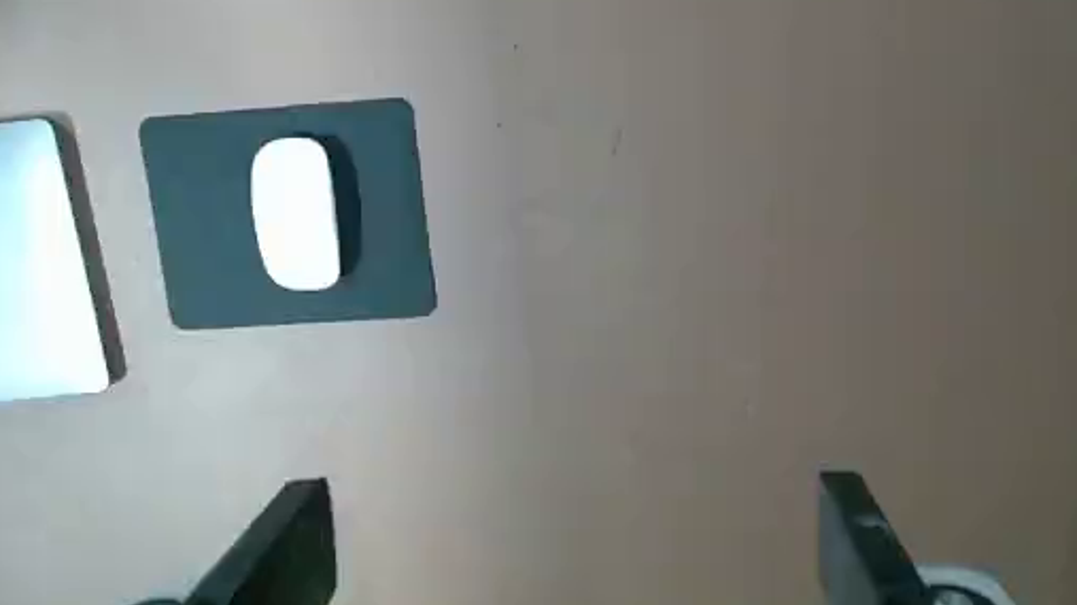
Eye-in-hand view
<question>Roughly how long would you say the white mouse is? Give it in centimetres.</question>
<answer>Roughly 11.1 cm</answer>
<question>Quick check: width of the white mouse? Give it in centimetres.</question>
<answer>Roughly 6.3 cm</answer>
